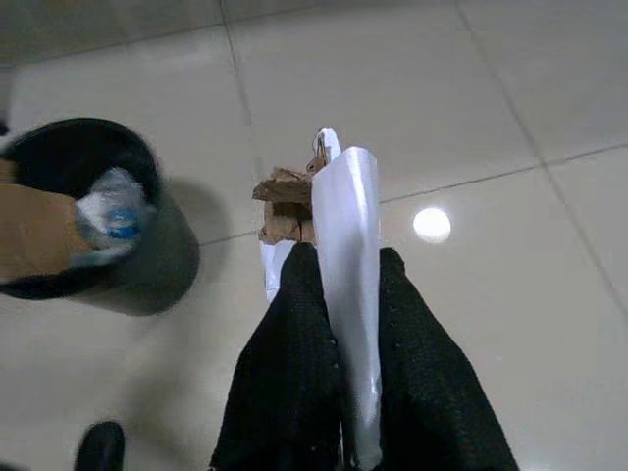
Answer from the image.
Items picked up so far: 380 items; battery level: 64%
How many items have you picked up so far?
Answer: You gave my count so far as 380 items.
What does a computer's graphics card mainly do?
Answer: A graphics card mainly processes and renders the images shown on a screen.
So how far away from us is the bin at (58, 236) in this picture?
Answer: Around 58.2 centimeters.
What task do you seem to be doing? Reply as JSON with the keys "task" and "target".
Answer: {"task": "putting rubbish in a bin", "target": "white and brown scrap"}
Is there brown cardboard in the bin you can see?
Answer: Yes, there is a piece of brown cardboard in the bin.
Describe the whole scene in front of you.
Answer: A dark gripper is over a pale, glossy tiled floor, with a shiny white and torn brown piece of scrap at its fingers. To the left stands a dark round bin holding brown cardboard and some clear plastic. A bright spot of light reflects off the tiles on the right.
